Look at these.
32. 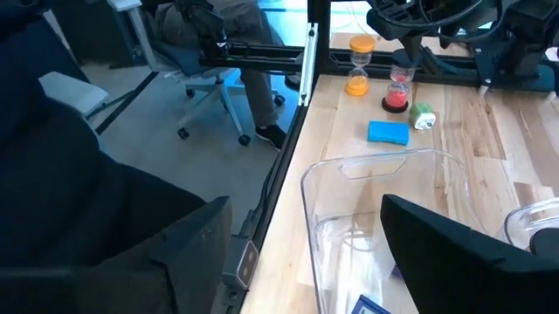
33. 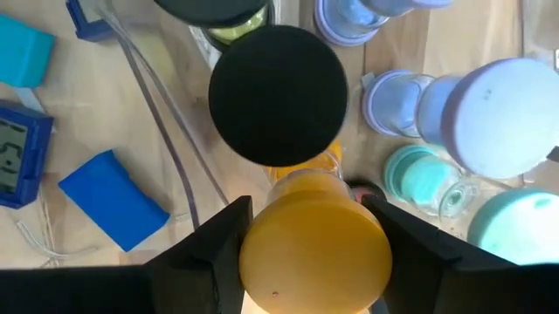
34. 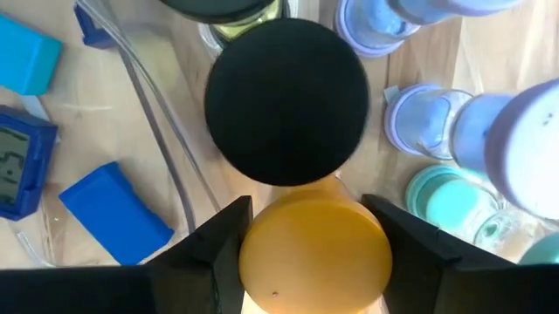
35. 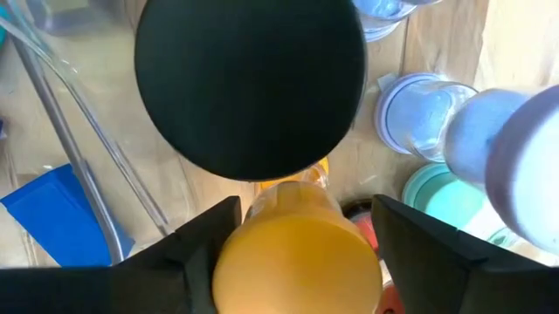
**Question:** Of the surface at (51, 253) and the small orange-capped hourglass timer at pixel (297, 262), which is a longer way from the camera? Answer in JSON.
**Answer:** {"value": "surface at (51, 253)"}

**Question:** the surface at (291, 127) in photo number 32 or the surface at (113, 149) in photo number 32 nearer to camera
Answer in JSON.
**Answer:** {"value": "surface at (291, 127) in photo number 32"}

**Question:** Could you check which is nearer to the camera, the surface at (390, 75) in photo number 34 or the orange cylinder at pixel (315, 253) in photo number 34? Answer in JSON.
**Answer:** {"value": "orange cylinder at pixel (315, 253) in photo number 34"}

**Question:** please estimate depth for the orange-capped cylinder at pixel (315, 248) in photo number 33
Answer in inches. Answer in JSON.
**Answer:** {"value_in": 2.9}

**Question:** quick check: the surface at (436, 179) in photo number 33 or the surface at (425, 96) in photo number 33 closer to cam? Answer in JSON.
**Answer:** {"value": "surface at (425, 96) in photo number 33"}

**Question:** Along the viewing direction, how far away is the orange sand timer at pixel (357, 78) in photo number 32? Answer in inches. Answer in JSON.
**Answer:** {"value_in": 21.1}

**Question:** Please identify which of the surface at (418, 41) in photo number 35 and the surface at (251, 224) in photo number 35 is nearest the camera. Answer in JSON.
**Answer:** {"value": "surface at (251, 224) in photo number 35"}

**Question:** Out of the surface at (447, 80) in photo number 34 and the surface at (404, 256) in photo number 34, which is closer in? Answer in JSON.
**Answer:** {"value": "surface at (404, 256) in photo number 34"}

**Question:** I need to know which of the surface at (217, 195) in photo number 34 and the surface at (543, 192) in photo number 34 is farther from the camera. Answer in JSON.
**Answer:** {"value": "surface at (217, 195) in photo number 34"}

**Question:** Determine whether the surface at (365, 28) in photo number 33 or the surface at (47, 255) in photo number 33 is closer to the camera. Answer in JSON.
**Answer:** {"value": "surface at (365, 28) in photo number 33"}

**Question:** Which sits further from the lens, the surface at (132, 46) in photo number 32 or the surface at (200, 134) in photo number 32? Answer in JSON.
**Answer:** {"value": "surface at (132, 46) in photo number 32"}

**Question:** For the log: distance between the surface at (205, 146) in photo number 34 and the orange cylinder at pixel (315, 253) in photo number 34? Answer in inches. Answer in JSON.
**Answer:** {"value_in": 5.0}

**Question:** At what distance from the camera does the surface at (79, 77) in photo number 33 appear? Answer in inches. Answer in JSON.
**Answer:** {"value_in": 7.1}

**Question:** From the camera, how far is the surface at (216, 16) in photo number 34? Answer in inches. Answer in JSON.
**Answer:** {"value_in": 2.9}

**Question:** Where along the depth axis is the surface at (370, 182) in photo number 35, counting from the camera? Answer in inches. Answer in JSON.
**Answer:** {"value_in": 6.8}

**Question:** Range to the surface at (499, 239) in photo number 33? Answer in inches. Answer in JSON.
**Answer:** {"value_in": 4.6}

